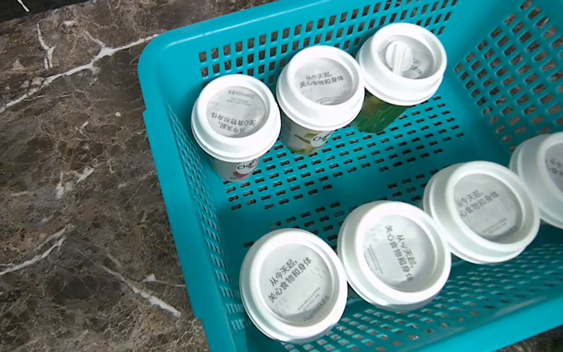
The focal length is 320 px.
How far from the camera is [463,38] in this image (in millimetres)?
387

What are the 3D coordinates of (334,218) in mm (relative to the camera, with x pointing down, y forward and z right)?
(39, 323, 47)

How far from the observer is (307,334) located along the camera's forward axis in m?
0.202

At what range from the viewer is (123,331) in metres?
0.250

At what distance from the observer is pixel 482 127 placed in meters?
0.388

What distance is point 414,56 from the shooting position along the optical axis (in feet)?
1.056

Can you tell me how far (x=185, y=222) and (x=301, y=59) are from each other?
0.169 metres

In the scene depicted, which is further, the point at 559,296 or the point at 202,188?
the point at 202,188

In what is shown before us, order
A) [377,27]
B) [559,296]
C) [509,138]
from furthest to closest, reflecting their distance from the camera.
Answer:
[509,138] → [377,27] → [559,296]

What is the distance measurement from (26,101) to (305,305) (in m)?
0.354

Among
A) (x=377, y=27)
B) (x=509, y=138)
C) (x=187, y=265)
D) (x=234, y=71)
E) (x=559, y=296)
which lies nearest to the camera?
(x=187, y=265)

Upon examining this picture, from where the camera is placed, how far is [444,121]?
391 mm

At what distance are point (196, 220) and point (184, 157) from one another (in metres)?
0.062

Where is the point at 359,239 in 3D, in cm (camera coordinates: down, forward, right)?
(4.1, 23.5, 5.1)

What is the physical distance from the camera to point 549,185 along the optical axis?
271 millimetres

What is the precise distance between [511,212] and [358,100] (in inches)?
5.21

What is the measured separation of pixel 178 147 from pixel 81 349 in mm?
184

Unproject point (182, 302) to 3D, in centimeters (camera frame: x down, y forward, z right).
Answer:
(10.5, 26.9, -8.8)

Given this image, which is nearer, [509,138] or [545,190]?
[545,190]

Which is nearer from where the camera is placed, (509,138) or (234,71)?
(234,71)

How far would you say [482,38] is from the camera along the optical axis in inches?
14.82

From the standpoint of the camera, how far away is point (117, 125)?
327mm

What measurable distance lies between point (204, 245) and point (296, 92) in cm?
14.2
